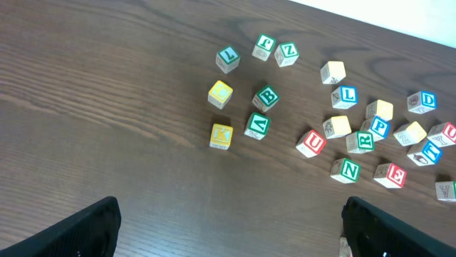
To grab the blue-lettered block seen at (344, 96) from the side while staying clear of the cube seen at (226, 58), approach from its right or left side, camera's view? right
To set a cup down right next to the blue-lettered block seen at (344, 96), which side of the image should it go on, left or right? right
